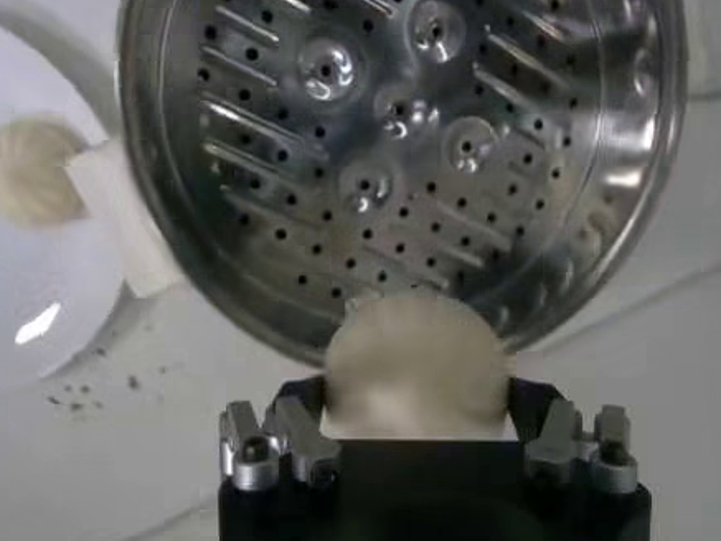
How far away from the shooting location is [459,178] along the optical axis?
0.36 metres

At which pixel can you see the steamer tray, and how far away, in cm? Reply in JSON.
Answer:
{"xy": [401, 122], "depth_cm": 34.2}

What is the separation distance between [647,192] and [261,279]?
0.24 m

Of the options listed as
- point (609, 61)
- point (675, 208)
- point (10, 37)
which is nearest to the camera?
point (609, 61)

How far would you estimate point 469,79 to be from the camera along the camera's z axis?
1.100 ft

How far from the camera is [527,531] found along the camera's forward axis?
0.13 metres

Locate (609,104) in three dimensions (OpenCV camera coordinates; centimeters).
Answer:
(15.7, -10.5, 33.5)

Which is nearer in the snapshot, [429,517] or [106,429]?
[429,517]

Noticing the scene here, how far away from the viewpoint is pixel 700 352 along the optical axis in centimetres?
58.3

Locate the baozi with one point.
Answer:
(411, 368)

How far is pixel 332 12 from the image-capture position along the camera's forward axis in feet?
1.04

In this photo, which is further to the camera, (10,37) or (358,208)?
(10,37)

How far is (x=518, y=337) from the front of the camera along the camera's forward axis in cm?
32.2

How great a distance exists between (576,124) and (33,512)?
59.8cm

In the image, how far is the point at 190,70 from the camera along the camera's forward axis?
316 millimetres

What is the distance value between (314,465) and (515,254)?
25.7cm

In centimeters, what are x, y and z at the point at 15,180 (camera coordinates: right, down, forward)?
(-27.6, -7.2, 45.2)

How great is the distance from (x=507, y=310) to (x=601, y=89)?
0.500 feet

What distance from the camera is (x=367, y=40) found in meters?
0.32
